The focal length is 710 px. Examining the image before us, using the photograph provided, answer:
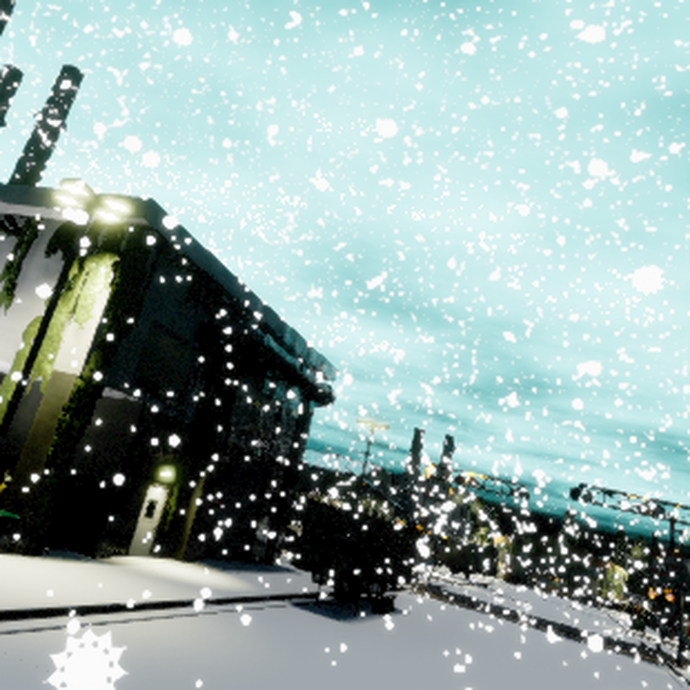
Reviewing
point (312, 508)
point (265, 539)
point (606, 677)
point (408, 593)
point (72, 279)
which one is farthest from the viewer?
point (408, 593)

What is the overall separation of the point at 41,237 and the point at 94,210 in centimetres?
378

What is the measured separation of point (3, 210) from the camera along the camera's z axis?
24133 millimetres

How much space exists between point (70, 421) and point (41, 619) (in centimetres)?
733

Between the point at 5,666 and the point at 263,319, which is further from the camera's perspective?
the point at 263,319

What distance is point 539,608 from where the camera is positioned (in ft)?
254

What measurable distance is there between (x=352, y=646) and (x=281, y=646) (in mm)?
3765

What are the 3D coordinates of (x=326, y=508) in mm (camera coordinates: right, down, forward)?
(-842, 5831, 28612)

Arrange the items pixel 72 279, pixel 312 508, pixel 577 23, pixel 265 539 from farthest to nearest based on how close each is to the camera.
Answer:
1. pixel 265 539
2. pixel 312 508
3. pixel 72 279
4. pixel 577 23

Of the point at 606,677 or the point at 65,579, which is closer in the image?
the point at 65,579

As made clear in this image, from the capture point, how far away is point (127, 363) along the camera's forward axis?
2432cm

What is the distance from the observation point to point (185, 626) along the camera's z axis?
61.5 ft

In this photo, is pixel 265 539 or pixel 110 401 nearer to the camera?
pixel 110 401

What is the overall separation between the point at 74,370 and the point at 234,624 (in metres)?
8.34

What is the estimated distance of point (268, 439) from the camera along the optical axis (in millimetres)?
37351

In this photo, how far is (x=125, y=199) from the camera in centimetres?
2009

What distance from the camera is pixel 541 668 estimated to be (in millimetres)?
29968

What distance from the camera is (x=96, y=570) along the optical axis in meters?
21.5

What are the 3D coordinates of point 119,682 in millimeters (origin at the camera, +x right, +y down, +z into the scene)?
(-3735, 5290, 12661)

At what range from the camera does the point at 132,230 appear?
21.3 meters

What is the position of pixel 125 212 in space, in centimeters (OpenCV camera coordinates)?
(-700, -428, 2182)

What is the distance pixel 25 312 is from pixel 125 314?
349 centimetres

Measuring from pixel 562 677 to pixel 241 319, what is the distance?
1803 centimetres
